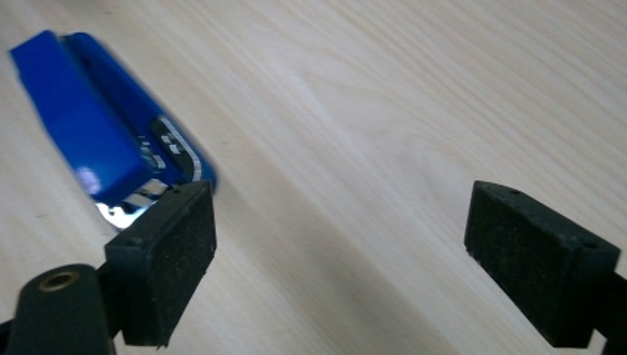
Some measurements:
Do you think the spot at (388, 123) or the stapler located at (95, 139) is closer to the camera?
The stapler located at (95, 139)
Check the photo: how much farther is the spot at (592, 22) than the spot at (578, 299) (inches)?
5.8 inches
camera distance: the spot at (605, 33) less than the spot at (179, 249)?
No
